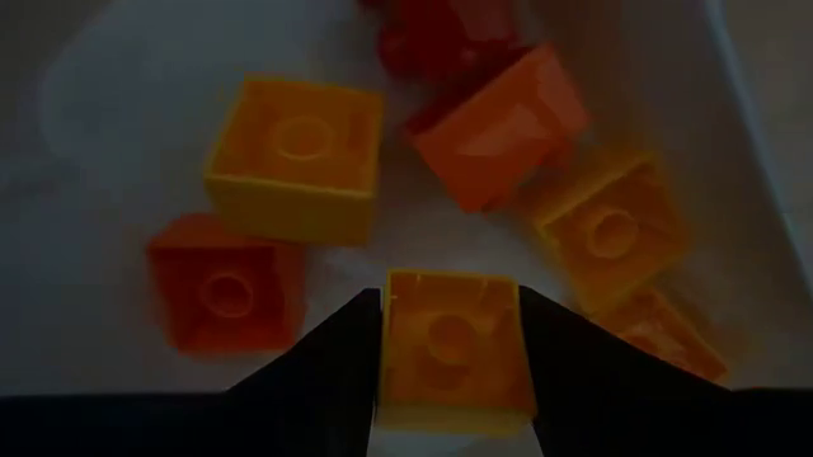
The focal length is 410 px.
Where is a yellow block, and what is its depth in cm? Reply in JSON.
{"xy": [292, 165], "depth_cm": 8.4}
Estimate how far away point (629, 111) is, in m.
0.125
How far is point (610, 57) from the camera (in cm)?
11.8
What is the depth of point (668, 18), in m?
0.115
